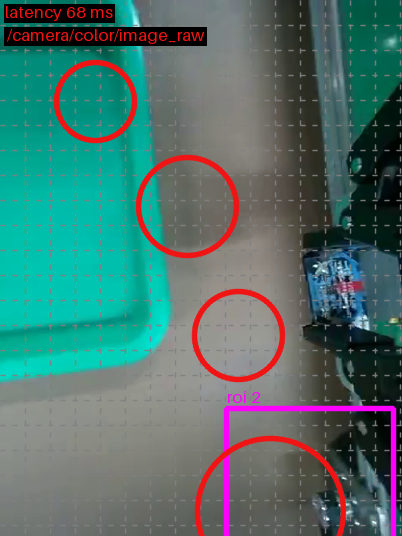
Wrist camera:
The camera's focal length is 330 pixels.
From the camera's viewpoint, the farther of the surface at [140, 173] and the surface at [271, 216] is the surface at [271, 216].
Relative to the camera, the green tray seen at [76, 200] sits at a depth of 0.242 m.
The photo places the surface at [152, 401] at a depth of 0.251 m.
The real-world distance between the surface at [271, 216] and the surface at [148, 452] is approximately 0.209 m.
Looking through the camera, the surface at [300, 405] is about 0.264 m away.
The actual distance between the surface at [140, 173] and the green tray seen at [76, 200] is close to 0.061 m.
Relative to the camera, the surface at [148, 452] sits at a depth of 0.252 m.
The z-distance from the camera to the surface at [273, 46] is 0.256 m.
